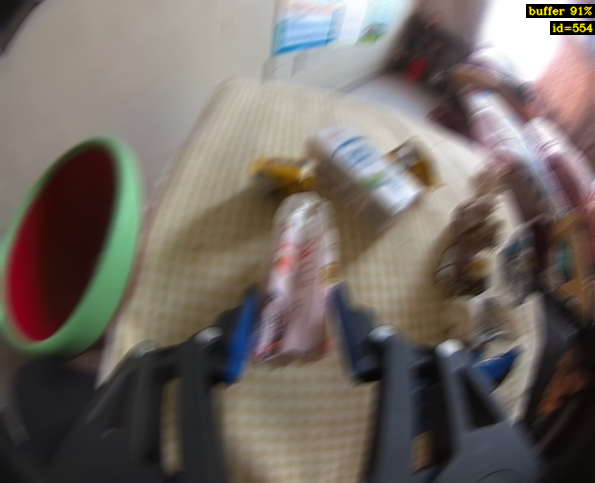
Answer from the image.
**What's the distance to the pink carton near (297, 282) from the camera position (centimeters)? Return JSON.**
{"estimate_cm": 11.8}

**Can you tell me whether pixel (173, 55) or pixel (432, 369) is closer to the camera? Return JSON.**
{"estimate": "pixel (432, 369)"}

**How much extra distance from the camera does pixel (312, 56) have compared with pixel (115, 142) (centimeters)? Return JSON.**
{"estimate_cm": 54.7}

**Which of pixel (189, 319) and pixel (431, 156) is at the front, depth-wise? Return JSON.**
{"estimate": "pixel (189, 319)"}

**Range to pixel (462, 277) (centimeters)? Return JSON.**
{"estimate_cm": 16.2}

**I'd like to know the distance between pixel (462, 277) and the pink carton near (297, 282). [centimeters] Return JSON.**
{"estimate_cm": 15.5}

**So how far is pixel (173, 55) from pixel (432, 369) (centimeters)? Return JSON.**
{"estimate_cm": 56.7}

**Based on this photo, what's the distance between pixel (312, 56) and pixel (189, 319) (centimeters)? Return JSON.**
{"estimate_cm": 97.0}

